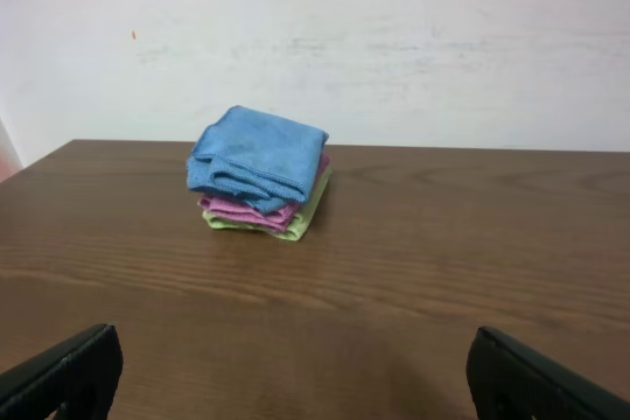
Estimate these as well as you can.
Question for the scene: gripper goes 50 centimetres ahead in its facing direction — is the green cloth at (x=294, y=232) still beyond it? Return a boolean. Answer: False
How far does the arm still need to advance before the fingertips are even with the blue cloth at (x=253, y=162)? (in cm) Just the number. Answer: 28.7
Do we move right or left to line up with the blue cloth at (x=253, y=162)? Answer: left
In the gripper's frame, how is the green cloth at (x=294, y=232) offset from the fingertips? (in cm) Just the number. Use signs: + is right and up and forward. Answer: 0.4, -12.5, 27.9
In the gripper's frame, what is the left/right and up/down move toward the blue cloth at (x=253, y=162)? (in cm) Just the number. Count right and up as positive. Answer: -3.7, -5.1
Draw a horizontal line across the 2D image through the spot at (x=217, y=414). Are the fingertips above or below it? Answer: Above
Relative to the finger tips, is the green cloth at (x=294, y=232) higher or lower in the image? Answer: Higher
